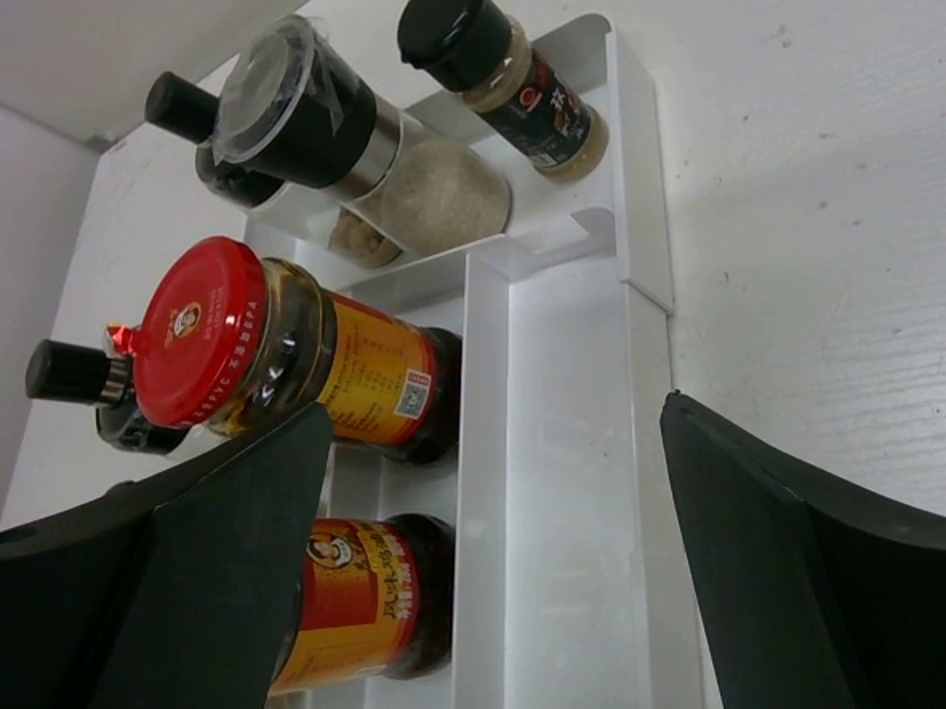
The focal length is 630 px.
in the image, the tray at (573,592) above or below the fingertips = below
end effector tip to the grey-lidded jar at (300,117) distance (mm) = 151
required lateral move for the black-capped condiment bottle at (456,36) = left
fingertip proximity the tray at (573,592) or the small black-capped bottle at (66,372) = tray
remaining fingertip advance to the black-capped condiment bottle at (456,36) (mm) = 147
